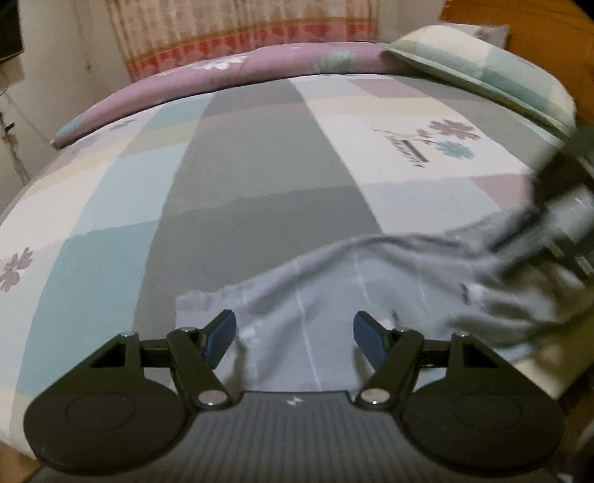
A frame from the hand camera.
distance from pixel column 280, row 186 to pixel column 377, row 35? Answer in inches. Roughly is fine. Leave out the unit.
101
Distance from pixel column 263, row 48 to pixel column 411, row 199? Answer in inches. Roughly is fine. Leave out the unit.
36
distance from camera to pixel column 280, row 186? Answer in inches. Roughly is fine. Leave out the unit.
13
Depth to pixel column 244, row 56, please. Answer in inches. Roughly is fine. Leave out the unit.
31
